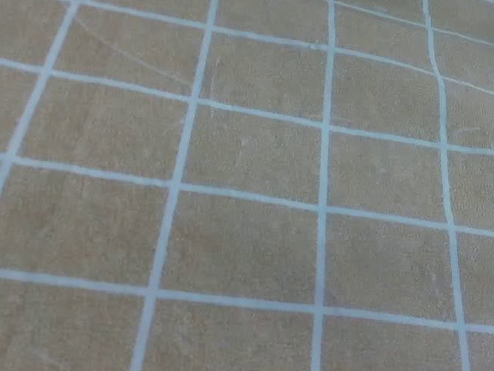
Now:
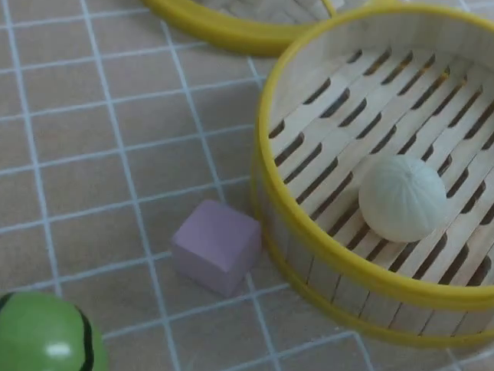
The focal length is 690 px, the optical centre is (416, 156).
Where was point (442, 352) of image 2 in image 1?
out of view
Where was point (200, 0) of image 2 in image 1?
out of view
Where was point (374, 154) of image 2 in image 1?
out of view
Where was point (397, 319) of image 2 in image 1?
out of view
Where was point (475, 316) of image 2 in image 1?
out of view
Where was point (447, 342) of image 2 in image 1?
out of view
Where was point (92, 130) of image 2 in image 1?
out of view
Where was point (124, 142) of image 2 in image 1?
out of view
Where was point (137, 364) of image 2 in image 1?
out of view
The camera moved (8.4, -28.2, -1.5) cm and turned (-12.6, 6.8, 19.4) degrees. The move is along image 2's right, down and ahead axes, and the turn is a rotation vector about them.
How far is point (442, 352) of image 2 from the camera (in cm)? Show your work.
In image 1: out of view, so can't triangulate
Depth: about 40.1 cm
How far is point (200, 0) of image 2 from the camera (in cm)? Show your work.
In image 1: out of view, so can't triangulate
Depth: about 48.2 cm
